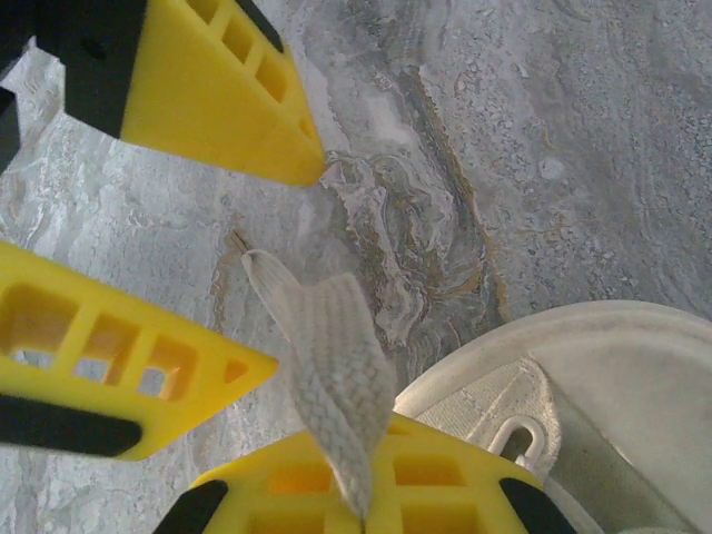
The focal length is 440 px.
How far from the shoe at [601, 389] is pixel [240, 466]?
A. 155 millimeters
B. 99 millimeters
B. 99 millimeters
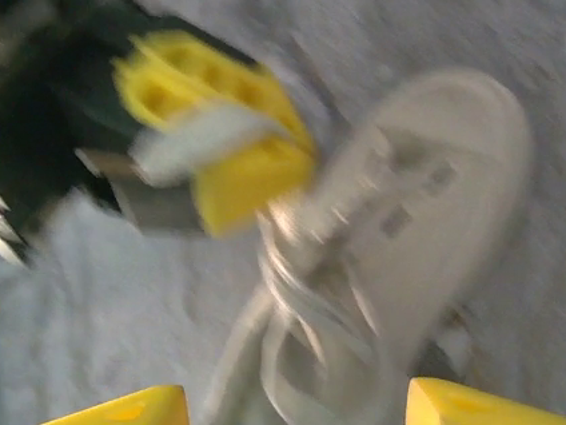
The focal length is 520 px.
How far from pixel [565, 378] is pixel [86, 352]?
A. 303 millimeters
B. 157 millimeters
A. 303 millimeters
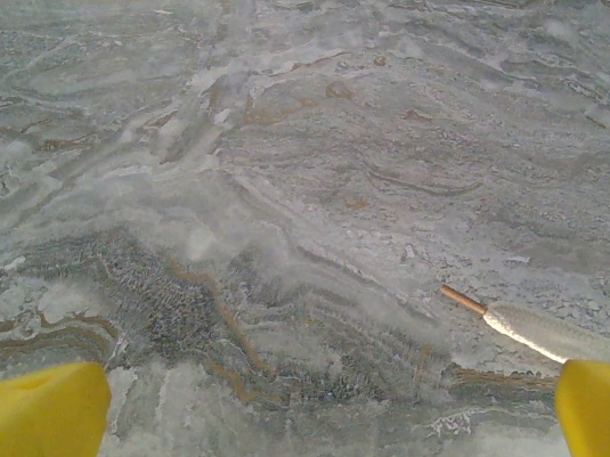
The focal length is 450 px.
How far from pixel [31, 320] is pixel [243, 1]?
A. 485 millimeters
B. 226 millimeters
B. 226 millimeters
